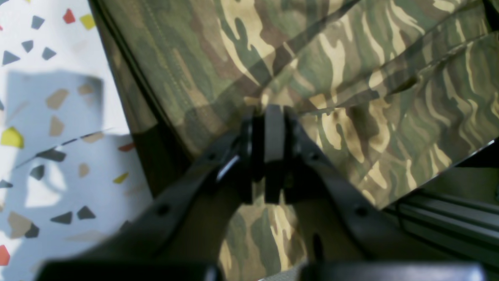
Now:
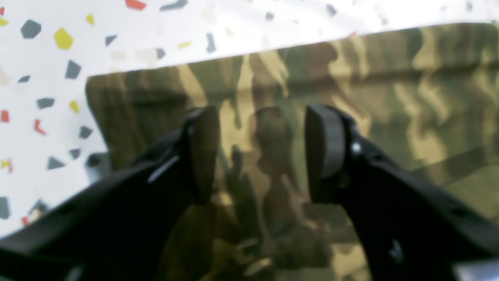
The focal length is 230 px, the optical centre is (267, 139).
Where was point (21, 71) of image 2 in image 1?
out of view
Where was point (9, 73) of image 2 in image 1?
out of view
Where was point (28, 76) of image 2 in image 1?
out of view
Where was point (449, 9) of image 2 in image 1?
out of view
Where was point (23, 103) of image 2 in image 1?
out of view
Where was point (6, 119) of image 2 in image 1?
out of view
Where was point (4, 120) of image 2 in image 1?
out of view
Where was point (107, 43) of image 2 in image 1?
out of view
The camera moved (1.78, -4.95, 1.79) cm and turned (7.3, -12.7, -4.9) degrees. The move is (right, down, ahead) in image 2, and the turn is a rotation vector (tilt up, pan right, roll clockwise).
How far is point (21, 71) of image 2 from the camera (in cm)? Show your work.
In image 1: out of view, so can't triangulate
Estimated depth ≈ 13.9 cm
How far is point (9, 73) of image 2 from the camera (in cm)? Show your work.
In image 1: out of view, so can't triangulate
Estimated depth ≈ 13.8 cm
